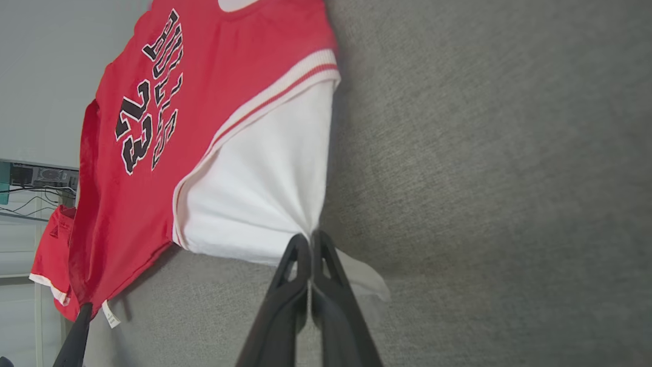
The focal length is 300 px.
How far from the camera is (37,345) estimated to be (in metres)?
1.776

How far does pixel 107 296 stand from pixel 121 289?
51 mm

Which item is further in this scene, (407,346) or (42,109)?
(42,109)

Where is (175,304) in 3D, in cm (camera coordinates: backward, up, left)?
(-24.8, -10.5, 13.1)

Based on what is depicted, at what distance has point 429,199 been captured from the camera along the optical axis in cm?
12.4

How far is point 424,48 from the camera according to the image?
126 mm

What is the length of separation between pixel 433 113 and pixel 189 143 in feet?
0.582

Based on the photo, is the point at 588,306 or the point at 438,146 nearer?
the point at 588,306

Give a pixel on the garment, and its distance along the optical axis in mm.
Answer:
(161,130), 262 mm

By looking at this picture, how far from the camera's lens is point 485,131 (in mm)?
111

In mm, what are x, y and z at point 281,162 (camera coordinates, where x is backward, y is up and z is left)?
(-144, 10, 22)

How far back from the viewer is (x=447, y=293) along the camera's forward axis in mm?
117

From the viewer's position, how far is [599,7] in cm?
9.8

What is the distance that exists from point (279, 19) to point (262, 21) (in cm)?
1.5

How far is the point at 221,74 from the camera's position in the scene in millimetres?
201

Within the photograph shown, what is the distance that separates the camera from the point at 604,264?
0.296 feet

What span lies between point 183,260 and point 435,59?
9.11 inches

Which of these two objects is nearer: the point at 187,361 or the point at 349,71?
the point at 349,71
